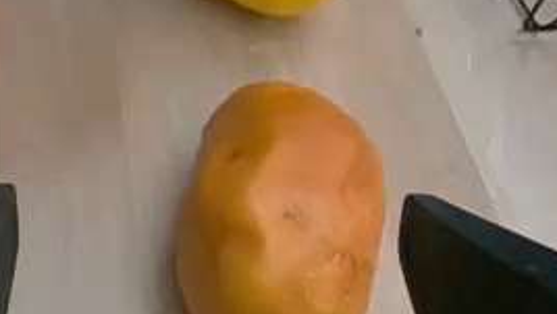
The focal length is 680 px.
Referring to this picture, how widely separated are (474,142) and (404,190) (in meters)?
0.044

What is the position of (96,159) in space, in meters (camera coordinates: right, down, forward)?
(-0.067, 0.001, 0.239)

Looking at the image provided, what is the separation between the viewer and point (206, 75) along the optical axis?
27.3 cm

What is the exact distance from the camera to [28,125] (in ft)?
0.777

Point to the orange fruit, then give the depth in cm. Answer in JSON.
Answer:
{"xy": [281, 221], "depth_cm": 18.8}

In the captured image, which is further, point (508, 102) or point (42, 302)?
point (508, 102)

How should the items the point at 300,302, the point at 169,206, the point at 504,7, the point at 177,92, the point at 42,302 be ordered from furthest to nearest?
the point at 504,7
the point at 177,92
the point at 169,206
the point at 42,302
the point at 300,302

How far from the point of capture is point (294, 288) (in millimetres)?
185

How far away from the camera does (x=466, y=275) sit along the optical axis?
3.72 inches

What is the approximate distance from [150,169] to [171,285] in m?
0.044

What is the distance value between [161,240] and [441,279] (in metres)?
0.146

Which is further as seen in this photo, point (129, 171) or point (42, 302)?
point (129, 171)

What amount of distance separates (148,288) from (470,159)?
0.144 meters

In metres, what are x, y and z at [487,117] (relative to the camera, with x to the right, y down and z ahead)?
(0.087, -0.018, 0.306)

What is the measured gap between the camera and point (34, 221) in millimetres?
220

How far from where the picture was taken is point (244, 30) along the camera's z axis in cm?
29.1

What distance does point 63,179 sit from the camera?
0.759 feet

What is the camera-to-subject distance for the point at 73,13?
26.8cm
